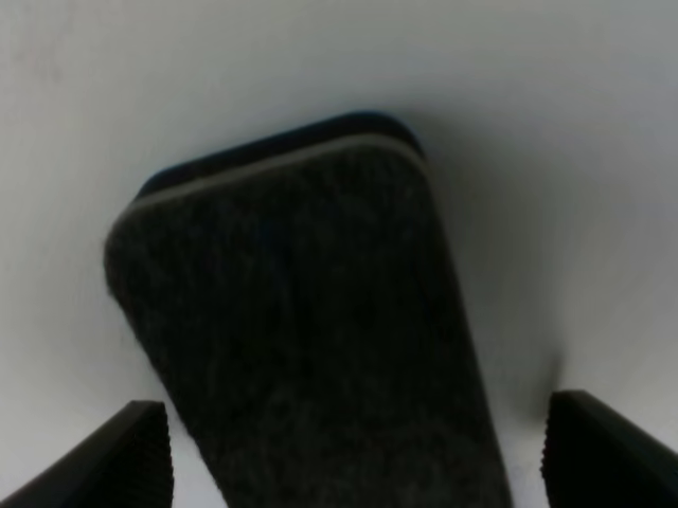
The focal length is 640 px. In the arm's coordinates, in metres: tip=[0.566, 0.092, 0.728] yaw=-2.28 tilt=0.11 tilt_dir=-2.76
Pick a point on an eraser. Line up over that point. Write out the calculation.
Eraser: pixel (307, 338)
Going straight down, the gripper lands at: (362, 413)
Error right in the image ≈ -0.010 m
Error up in the image ≈ 0.030 m
Image right, in the arm's axes = (cos(yaw), sin(yaw)) = (cos(-2.28), sin(-2.28)) = (-0.651, -0.759)
Image up, in the arm's axes = (-sin(yaw), cos(yaw)) = (0.759, -0.651)
Move = error right * image right + error up * image up = -0.010 * (-0.651, -0.759) + 0.030 * (0.759, -0.651) = (0.029, -0.012) m
Target = tip + move = (0.566, 0.092) + (0.029, -0.012) = (0.595, 0.080) m
Length of the move = sqrt(0.029^2 + (-0.012)^2) = 0.031 m
Already lined up (within 0.02 m)? 0.031 >= 0.02, so no
